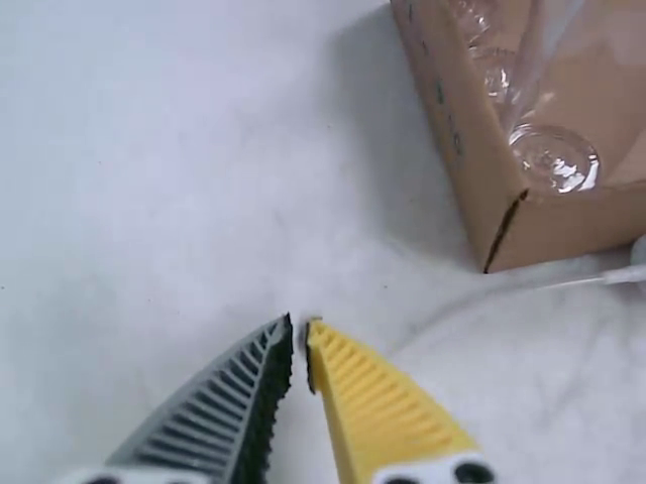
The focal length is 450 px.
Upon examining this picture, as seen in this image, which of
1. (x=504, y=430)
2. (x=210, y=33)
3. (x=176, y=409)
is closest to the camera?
(x=176, y=409)

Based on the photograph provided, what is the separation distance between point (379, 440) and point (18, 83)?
0.274 meters

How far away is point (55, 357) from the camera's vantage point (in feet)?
0.559

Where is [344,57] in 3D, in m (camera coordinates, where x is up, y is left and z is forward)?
(0.094, -0.010, 0.230)

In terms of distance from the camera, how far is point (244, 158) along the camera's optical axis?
0.670ft

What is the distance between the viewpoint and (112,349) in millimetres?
168

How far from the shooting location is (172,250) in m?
0.187

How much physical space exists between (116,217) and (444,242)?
0.138 meters

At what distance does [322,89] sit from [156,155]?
84 millimetres

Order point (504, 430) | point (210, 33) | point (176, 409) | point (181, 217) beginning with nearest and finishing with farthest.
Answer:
1. point (176, 409)
2. point (504, 430)
3. point (181, 217)
4. point (210, 33)

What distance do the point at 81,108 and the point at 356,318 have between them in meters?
0.181

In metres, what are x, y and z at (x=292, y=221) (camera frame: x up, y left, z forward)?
(0.009, 0.013, 0.184)

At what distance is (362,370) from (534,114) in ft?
0.458

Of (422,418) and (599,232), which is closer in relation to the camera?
(422,418)

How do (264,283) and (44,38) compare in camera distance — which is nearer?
(264,283)

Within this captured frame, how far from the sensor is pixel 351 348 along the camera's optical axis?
0.120 metres

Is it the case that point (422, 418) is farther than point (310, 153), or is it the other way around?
point (310, 153)

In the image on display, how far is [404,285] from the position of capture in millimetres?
165

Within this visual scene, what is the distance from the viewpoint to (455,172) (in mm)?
172

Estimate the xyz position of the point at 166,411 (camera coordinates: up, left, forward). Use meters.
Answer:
(-0.035, 0.033, 0.094)

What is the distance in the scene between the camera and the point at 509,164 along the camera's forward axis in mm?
121

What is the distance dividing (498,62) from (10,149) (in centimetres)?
23.5

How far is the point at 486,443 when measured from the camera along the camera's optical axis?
5.51 inches
